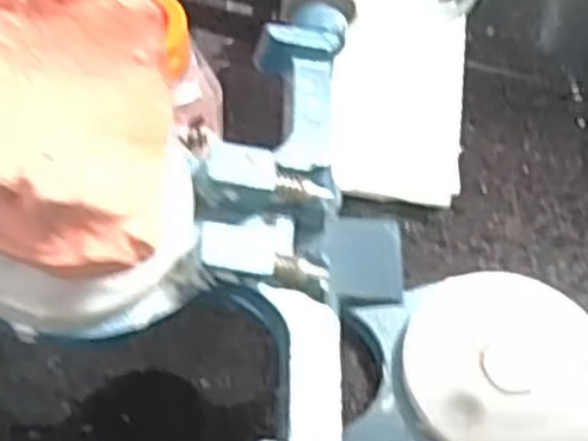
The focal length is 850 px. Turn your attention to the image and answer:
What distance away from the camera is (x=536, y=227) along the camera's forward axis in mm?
301

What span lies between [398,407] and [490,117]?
118mm

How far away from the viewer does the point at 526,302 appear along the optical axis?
0.869ft

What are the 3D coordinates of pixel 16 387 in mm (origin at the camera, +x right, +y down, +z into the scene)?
(-87, 52, 261)

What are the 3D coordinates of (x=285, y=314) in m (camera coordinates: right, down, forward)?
(-0.003, 0.019, 0.177)

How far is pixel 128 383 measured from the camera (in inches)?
10.38

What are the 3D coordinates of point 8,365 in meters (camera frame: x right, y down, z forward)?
(-0.091, 0.046, 0.264)

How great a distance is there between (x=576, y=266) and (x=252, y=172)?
0.150 meters

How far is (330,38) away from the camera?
0.208 m

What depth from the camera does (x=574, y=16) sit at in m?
0.347

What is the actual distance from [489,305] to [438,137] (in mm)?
73

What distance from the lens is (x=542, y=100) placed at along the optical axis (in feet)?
1.068

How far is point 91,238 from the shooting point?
0.137 metres

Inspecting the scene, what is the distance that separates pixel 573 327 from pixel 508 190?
5.9 cm

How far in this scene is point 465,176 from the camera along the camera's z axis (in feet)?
1.006

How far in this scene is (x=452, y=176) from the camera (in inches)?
11.99
